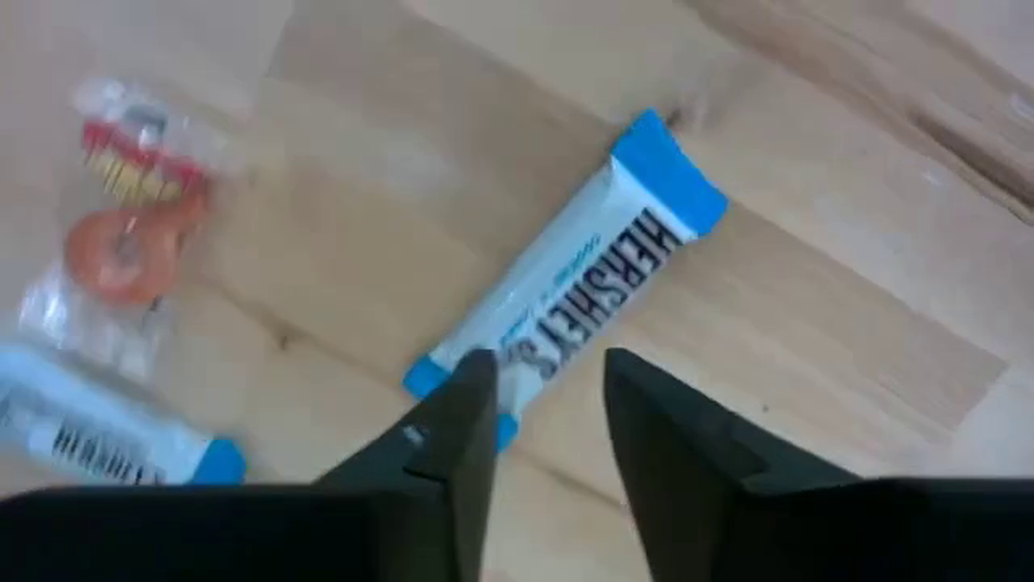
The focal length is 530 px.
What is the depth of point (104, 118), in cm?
13.1
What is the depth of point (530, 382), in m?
0.15
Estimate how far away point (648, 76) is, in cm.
13.0
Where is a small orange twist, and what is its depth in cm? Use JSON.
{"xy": [123, 243], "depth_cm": 13.9}
